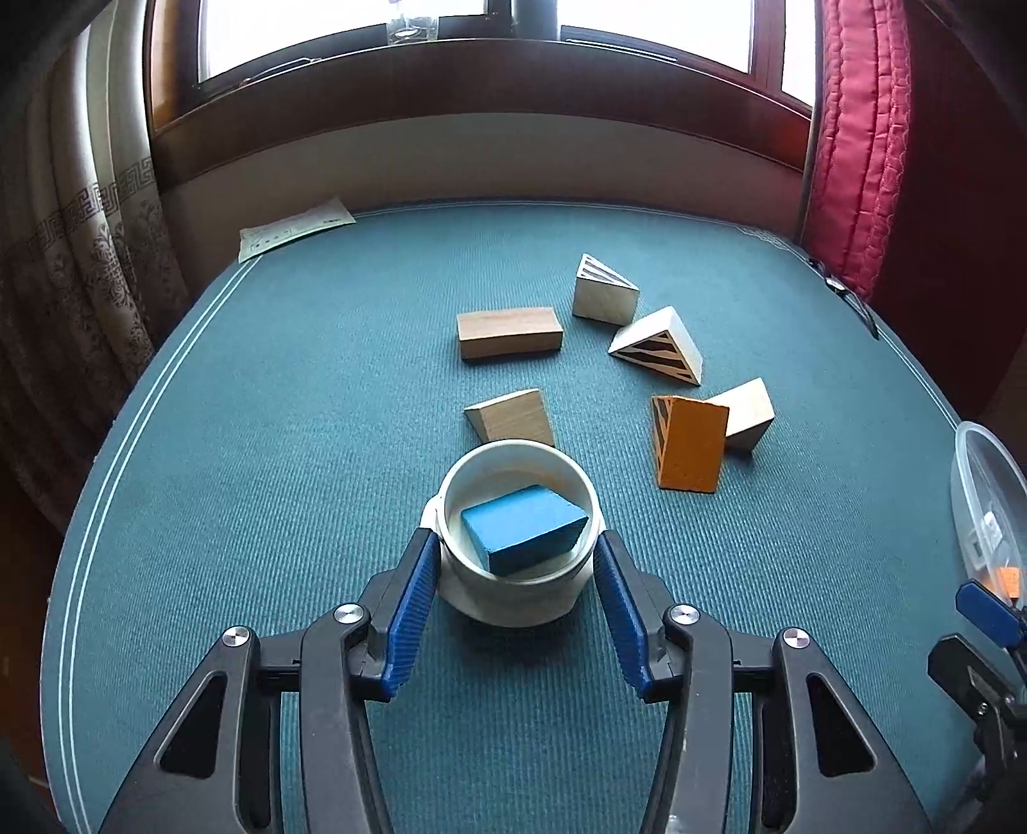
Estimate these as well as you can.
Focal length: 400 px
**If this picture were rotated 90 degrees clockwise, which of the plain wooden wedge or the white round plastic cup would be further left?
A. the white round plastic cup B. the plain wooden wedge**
A

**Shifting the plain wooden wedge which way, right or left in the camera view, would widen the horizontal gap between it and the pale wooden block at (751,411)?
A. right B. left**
B

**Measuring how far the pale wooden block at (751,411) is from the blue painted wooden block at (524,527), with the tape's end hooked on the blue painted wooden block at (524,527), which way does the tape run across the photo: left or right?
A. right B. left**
A

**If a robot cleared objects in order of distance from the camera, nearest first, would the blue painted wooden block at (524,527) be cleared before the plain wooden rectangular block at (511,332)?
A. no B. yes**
B

